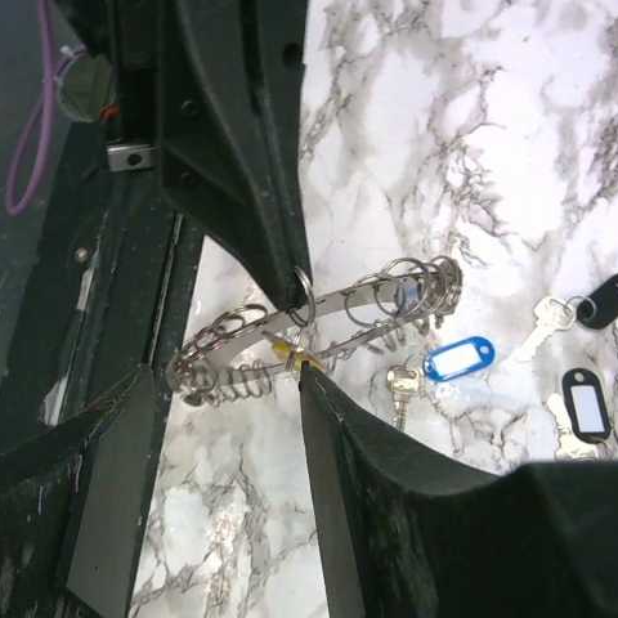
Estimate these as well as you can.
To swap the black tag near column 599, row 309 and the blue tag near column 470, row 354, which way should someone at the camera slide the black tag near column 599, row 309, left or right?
Left
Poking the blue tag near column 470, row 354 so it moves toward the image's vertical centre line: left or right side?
Right
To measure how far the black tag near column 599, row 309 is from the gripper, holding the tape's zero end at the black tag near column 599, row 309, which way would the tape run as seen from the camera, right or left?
Left
